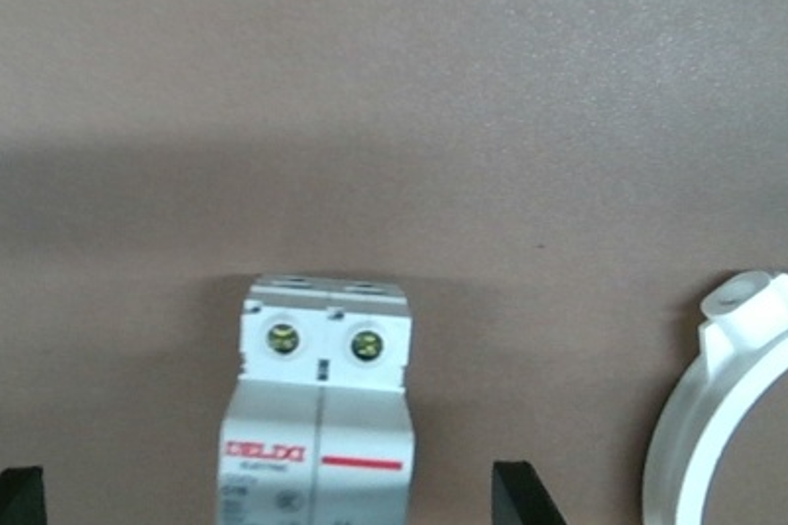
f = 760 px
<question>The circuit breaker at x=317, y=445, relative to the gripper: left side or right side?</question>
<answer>right</answer>
